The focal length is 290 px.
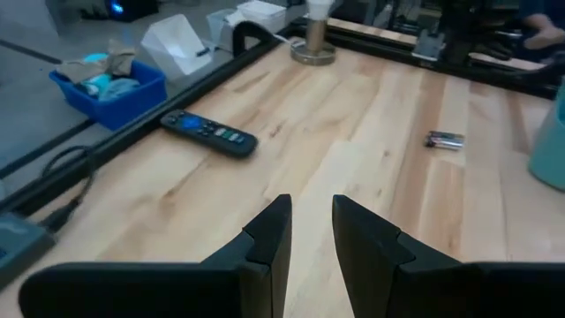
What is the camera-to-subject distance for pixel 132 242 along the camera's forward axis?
0.283m

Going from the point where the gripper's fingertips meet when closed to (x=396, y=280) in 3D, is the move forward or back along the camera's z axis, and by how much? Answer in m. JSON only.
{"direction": "back", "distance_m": 0.051}

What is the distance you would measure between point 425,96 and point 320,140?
260 millimetres

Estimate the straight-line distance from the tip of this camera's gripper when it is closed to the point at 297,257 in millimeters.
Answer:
189

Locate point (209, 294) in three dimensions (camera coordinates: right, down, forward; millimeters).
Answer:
(-9, 16, 35)

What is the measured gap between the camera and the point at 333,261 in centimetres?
28.2

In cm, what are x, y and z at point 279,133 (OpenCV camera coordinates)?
(-0.9, -4.2, 42.8)

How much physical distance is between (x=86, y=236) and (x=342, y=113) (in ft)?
1.266

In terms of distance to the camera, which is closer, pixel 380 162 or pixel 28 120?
pixel 380 162

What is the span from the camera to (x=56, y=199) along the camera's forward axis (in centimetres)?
31.3

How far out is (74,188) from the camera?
1.060 feet

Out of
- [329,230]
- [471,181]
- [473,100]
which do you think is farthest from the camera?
[473,100]

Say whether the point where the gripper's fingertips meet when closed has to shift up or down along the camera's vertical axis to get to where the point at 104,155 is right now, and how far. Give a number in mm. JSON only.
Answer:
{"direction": "up", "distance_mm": 27}

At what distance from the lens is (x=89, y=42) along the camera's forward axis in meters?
2.766

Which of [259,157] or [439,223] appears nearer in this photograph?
[439,223]

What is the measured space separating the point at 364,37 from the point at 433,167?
1.437 feet

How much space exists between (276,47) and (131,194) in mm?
484

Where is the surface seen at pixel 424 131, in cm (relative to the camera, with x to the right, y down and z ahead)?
(22.2, -4.9, 45.6)

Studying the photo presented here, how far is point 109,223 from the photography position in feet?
0.975

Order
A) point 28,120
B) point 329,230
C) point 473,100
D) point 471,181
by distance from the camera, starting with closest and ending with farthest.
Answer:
point 329,230
point 471,181
point 473,100
point 28,120

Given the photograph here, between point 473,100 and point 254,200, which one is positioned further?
point 473,100

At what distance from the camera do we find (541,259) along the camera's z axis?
29.7 centimetres

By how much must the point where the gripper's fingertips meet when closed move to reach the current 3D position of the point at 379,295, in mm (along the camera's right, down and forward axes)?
(12, 12, -42)

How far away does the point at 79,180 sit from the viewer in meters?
0.330

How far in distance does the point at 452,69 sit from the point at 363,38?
217 millimetres

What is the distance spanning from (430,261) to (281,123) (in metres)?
0.397

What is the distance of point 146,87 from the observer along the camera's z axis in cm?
185.0
